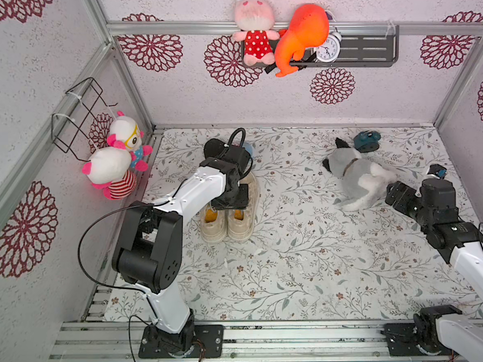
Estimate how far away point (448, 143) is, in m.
1.233
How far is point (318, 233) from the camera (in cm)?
94.5
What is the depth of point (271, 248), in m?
0.915
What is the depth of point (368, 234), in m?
0.944
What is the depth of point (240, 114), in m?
1.245
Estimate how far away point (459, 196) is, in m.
1.032
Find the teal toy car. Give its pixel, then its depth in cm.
(365, 141), 110.4 cm
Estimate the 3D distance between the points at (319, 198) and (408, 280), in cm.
35.3
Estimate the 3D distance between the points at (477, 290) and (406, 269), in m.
0.372
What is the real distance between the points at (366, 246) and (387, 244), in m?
0.066
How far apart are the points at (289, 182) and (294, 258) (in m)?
0.272
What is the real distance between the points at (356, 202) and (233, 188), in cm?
41.5
